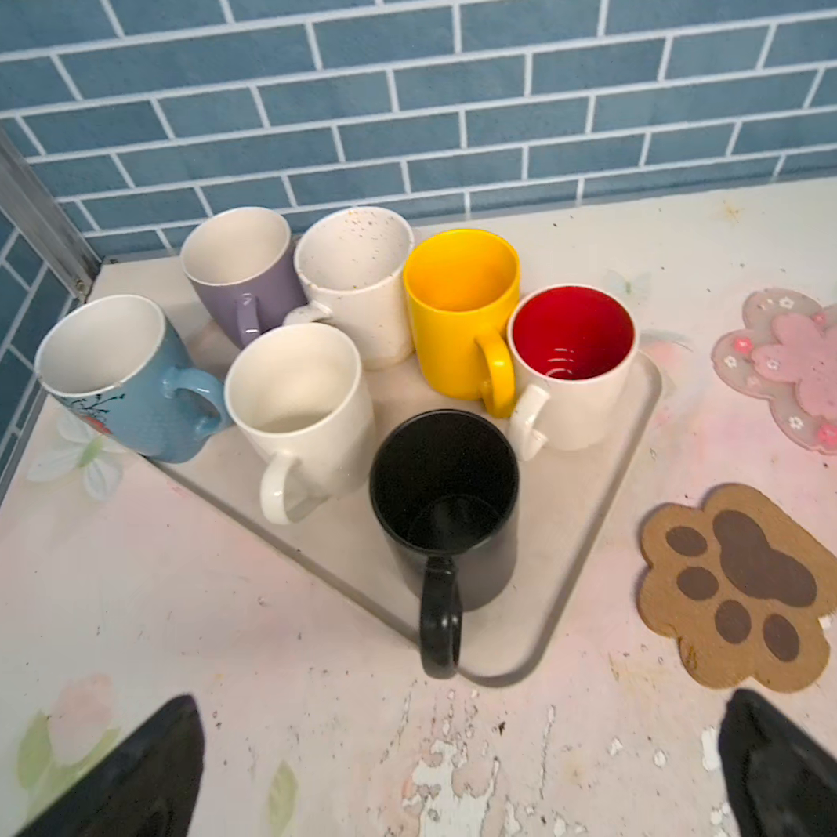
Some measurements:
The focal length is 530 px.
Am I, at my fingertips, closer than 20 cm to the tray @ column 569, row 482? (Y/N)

N

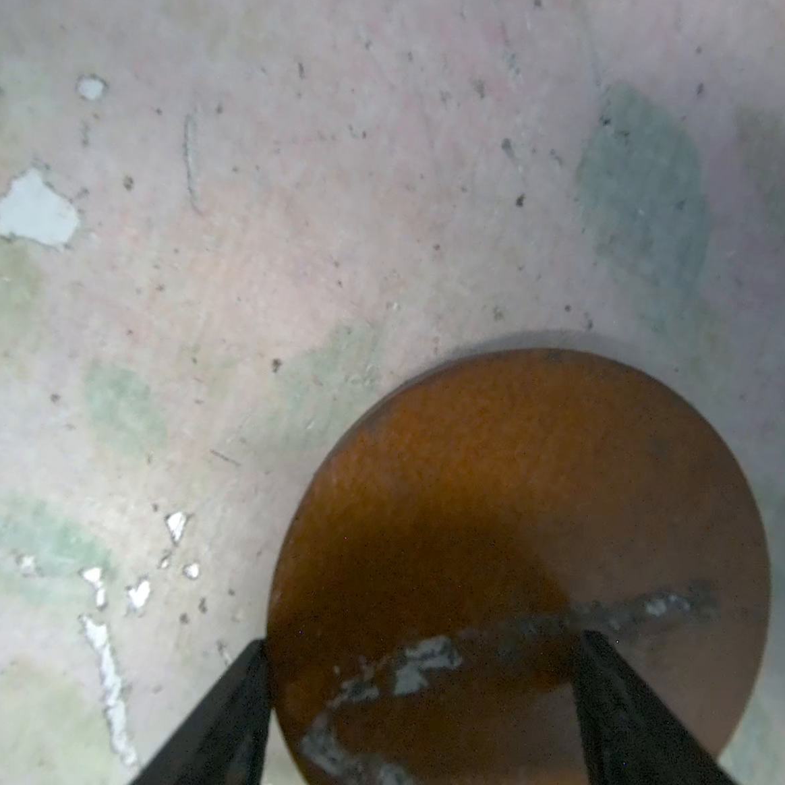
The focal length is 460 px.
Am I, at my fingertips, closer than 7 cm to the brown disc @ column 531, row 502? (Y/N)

Y

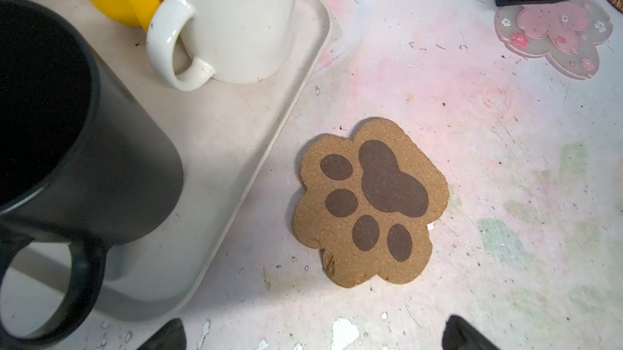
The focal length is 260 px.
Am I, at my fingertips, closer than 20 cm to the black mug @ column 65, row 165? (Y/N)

Y

